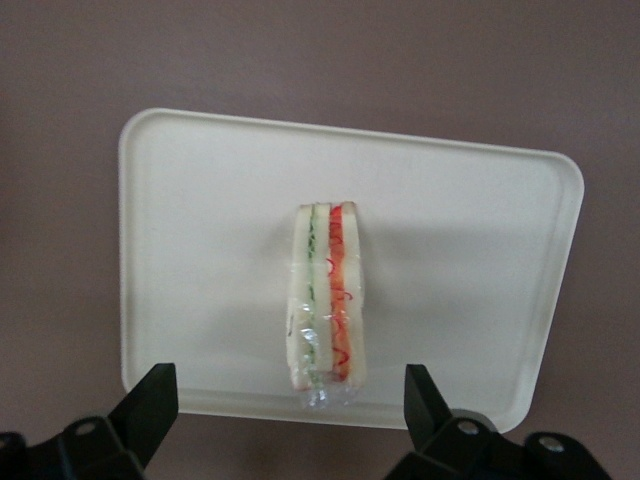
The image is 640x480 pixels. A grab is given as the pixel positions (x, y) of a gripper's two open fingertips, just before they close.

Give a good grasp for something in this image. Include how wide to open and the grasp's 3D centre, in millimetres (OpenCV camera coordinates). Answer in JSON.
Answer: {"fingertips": [[265, 318], [383, 327]], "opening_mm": 83, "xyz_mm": [2, 55, 273]}

